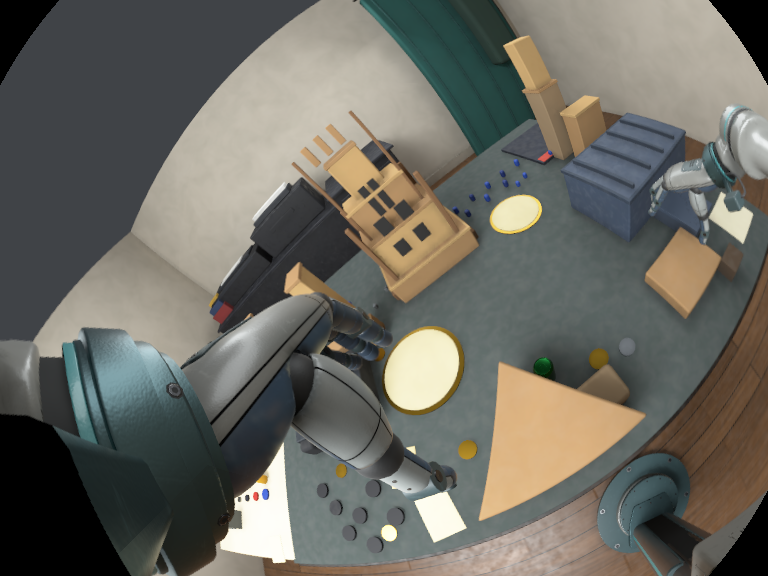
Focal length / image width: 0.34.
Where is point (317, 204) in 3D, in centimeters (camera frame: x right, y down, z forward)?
(-66.1, -83.0, 245.6)

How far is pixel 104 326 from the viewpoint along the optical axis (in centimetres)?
172.4

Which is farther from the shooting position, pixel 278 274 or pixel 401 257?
pixel 278 274

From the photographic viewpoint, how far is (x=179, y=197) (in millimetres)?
2695

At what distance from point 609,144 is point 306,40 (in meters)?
3.257

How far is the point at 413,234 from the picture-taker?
114.3 cm

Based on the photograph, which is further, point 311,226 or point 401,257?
point 311,226

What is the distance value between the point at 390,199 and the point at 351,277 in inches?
34.37

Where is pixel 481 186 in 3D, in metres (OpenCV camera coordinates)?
(0.615, -0.640, 1.488)

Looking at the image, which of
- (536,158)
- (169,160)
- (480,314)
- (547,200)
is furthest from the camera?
(169,160)

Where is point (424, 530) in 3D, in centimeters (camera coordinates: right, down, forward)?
(13.8, 82.3, 61.0)

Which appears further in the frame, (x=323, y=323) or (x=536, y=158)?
(x=536, y=158)

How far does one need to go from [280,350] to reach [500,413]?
2.117 ft

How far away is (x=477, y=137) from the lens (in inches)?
113.70

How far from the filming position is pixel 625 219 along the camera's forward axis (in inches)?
25.06

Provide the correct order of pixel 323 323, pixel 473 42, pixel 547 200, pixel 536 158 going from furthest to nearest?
pixel 473 42, pixel 536 158, pixel 547 200, pixel 323 323

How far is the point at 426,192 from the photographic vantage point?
3.403 ft

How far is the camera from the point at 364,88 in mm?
2557

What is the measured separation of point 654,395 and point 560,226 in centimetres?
80.0

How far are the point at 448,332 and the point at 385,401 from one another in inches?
15.89

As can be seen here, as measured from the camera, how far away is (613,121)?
180.6 cm

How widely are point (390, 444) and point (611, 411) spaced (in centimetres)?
60.7

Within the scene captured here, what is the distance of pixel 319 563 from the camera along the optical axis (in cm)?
67.4
